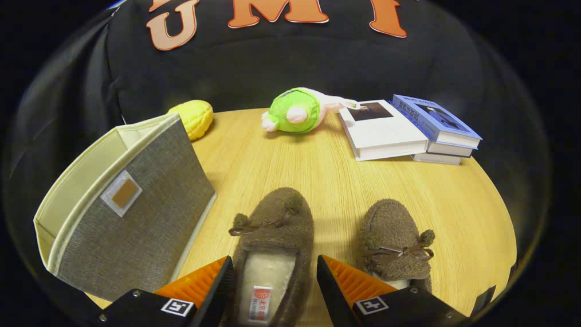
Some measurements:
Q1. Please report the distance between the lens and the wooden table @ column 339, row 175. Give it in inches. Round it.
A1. roughly 13 inches

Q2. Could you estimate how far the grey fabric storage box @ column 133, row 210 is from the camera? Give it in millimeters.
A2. roughly 126 millimeters

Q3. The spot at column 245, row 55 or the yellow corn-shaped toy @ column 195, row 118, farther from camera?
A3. the spot at column 245, row 55

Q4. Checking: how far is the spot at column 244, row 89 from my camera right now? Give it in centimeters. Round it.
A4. roughly 67 centimeters

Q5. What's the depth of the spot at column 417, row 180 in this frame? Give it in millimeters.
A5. roughly 302 millimeters

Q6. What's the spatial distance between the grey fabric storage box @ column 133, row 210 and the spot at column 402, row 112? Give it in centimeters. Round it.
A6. roughly 58 centimeters

